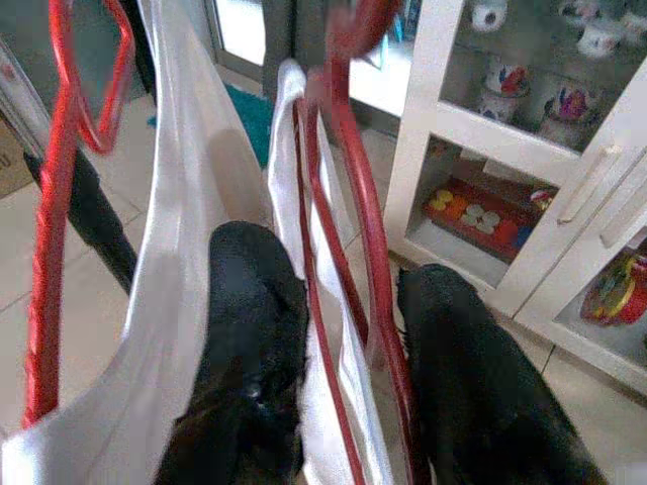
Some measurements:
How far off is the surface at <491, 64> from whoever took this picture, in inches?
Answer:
around 26.4 in
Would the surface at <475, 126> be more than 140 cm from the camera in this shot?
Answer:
no
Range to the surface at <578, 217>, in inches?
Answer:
around 25.1 in
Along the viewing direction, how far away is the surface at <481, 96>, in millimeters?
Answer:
around 721 mm
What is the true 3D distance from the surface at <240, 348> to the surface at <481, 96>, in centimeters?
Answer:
around 77.0 cm
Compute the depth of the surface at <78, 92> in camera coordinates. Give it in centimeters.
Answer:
around 11.8 cm
